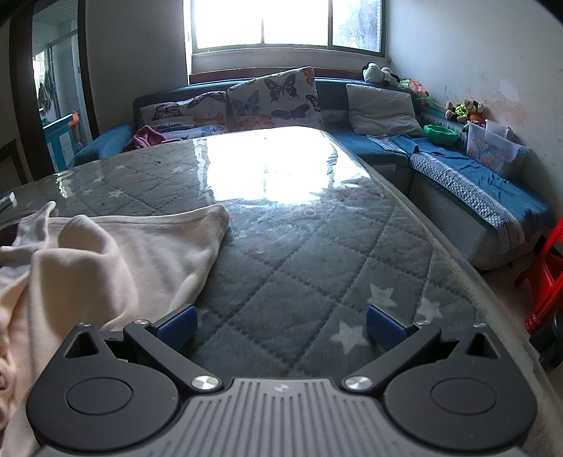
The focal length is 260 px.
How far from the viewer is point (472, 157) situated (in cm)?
135.6

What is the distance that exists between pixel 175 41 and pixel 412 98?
77.04 inches

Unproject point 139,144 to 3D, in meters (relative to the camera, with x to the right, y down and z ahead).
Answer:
(-0.787, -0.548, 1.205)

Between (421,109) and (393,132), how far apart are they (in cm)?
55.4

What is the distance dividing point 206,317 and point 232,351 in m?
0.031

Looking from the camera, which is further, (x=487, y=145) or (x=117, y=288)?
(x=487, y=145)

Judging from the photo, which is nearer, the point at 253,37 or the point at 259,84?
the point at 259,84

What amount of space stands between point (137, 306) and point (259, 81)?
1763mm

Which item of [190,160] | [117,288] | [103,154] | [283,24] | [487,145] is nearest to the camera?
[117,288]

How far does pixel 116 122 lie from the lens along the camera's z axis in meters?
1.532

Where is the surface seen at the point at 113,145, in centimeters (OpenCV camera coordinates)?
(-93.5, -54.4, 113.8)

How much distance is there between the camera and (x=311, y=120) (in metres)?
1.669

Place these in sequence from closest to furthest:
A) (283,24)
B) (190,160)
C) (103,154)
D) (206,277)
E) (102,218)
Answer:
(206,277), (102,218), (190,160), (103,154), (283,24)

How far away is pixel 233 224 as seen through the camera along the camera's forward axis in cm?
23.8

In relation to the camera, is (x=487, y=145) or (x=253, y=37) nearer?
(x=487, y=145)

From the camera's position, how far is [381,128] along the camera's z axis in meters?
1.675

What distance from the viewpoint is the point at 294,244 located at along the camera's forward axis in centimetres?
21.4

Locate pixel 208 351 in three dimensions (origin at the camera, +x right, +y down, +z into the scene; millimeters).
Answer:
(-43, 63, 139)

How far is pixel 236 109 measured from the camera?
1.555 meters

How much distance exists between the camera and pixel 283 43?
6.813 ft

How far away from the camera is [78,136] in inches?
101.67

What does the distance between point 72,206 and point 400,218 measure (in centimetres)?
42.9

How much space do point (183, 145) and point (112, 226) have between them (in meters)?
0.281
